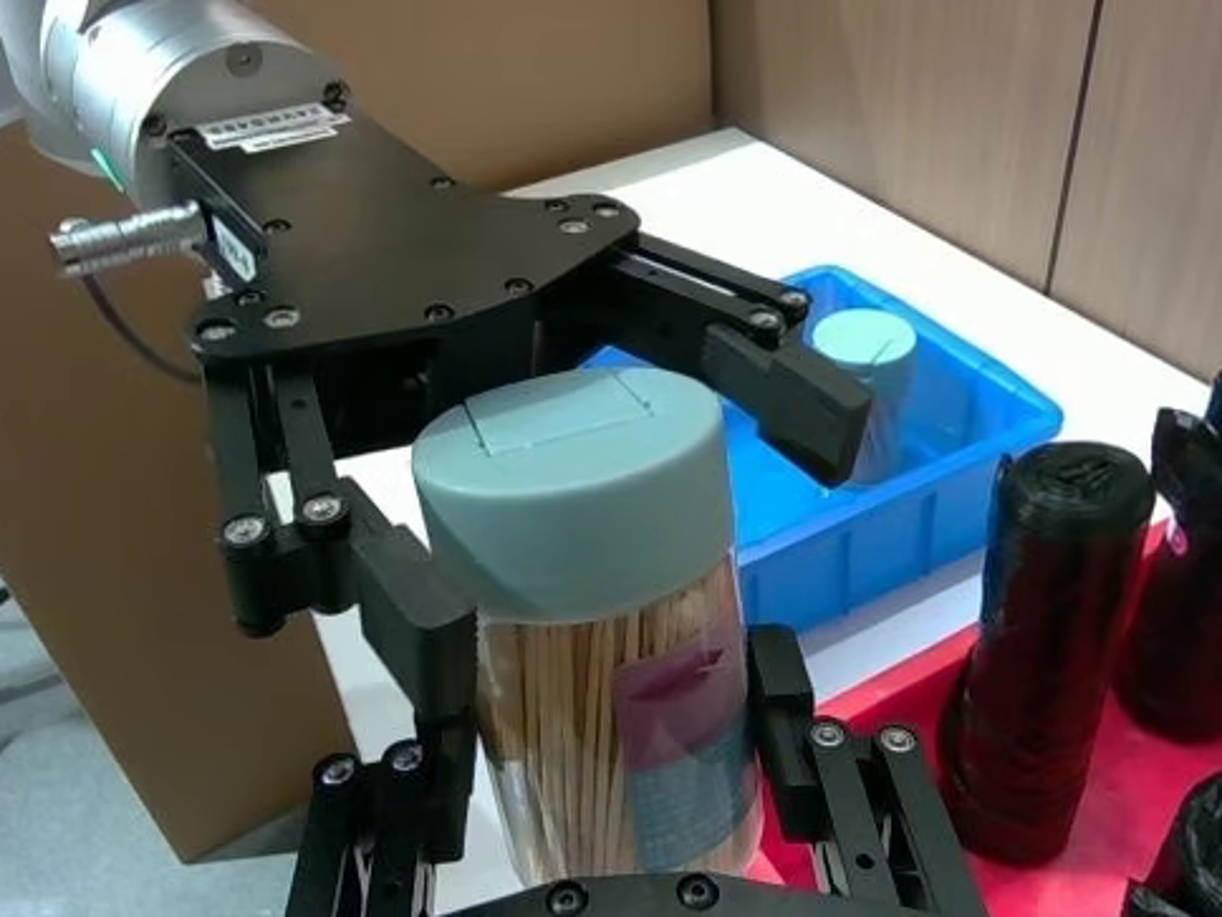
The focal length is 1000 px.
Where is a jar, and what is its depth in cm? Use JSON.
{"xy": [574, 486], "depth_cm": 12.8}
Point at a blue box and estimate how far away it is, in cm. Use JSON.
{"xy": [821, 549], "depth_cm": 41.6}
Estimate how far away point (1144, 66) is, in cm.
53.3
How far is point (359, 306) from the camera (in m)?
0.166
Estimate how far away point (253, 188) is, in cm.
19.7
